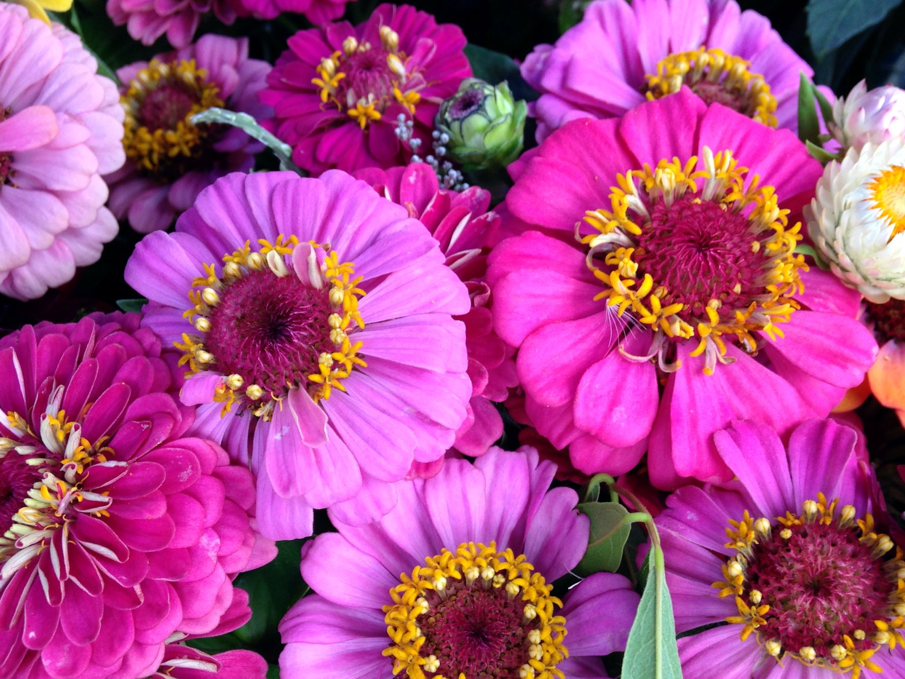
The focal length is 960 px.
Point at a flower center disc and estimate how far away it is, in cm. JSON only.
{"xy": [696, 257], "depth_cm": 17.9}
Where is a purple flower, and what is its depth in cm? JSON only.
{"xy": [311, 340], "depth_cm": 17.0}
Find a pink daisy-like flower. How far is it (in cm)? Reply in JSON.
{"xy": [670, 289], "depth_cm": 18.0}
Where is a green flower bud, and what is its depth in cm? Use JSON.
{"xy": [483, 124], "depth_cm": 20.4}
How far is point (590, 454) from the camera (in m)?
0.18
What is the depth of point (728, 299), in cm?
18.2
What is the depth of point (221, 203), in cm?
18.1
